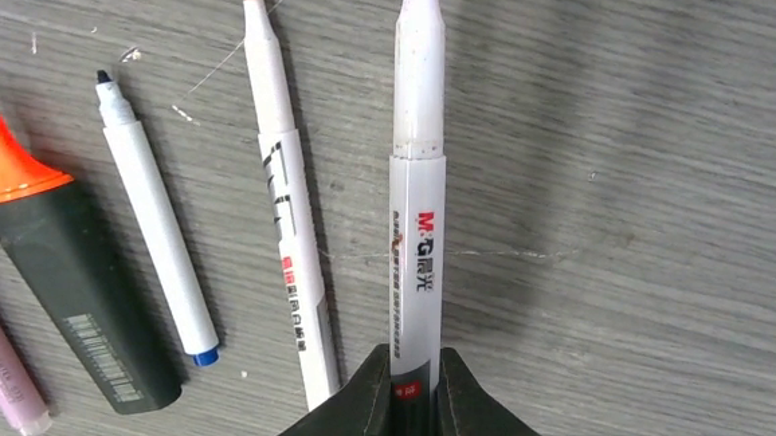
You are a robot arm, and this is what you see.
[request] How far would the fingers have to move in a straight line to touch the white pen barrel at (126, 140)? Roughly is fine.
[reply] About 0.09 m from the white pen barrel at (126, 140).
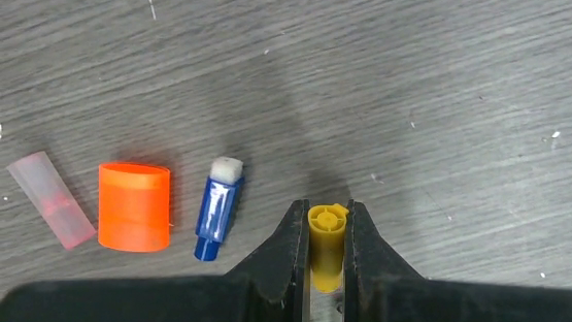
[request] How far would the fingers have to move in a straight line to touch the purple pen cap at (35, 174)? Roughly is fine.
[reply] About 0.11 m from the purple pen cap at (35, 174).
